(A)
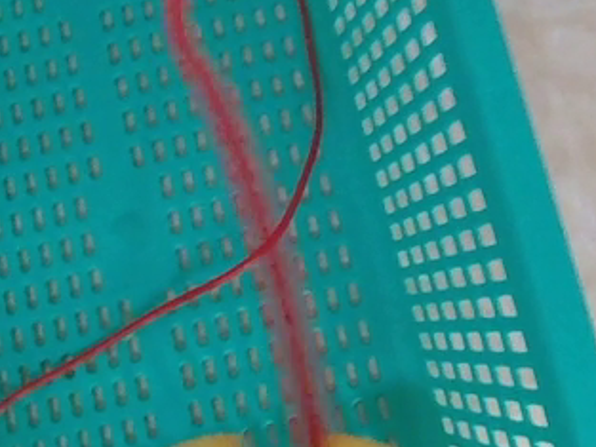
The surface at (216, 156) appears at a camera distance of 30.6 centimeters.
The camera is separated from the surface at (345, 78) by 29.9 centimeters.
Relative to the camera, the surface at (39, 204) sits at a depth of 30.3 centimeters.
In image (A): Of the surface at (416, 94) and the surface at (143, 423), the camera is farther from the surface at (143, 423).
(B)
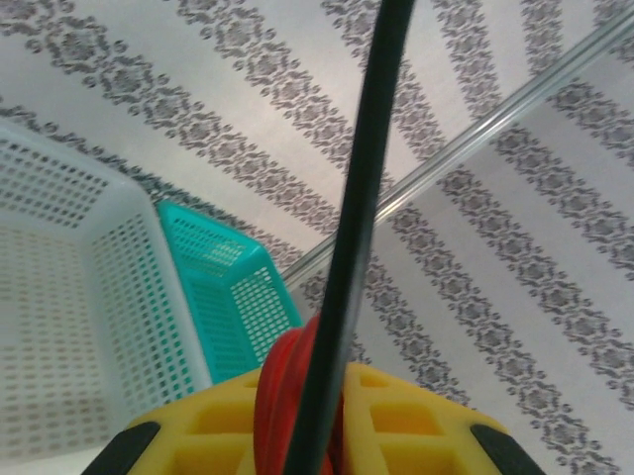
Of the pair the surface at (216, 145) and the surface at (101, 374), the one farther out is the surface at (216, 145).
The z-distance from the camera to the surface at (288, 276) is 96.1 centimeters.
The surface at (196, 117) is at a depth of 54.1 centimeters.
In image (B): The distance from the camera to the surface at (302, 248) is 92.1 centimeters.
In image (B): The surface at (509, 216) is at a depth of 76.4 centimeters.
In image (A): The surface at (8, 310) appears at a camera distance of 30.0 centimeters.
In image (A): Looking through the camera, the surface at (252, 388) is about 29.7 centimeters away.
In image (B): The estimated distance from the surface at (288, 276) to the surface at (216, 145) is 44.4 centimeters.
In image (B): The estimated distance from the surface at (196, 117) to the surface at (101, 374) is 34.7 centimeters.
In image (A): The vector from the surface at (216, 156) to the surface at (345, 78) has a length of 6.1 centimeters.
